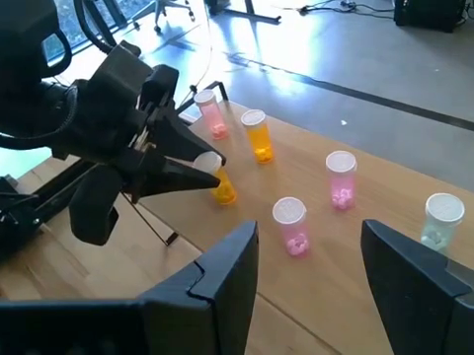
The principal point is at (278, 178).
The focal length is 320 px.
<question>quick one: x, y, z of the pink bottle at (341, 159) from the camera in centimeters? axes x right, y up, z backward.</question>
<answer>(5.0, 1.7, -28.6)</answer>
